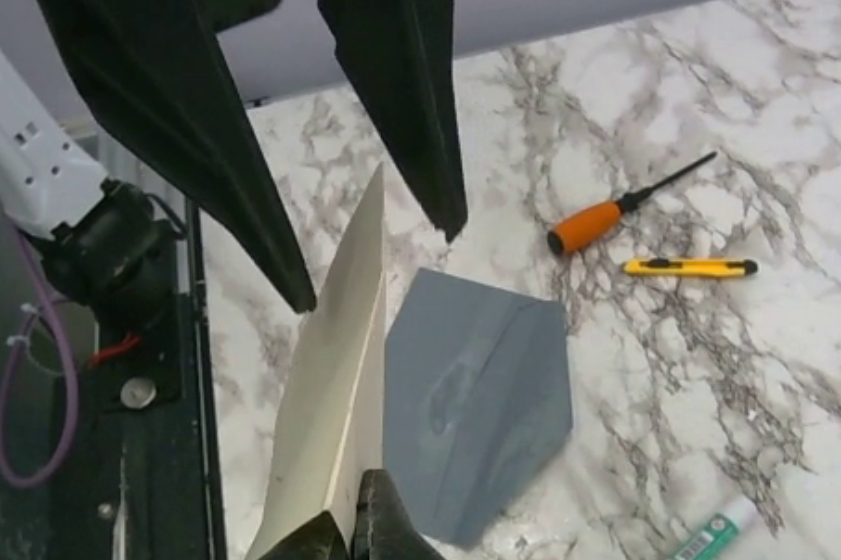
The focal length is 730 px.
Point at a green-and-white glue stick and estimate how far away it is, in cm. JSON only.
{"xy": [711, 540], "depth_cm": 47.8}
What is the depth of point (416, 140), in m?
0.180
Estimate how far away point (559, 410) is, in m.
0.553
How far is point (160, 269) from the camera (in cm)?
63.9
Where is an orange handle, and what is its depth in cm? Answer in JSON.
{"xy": [596, 221], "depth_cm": 61.1}
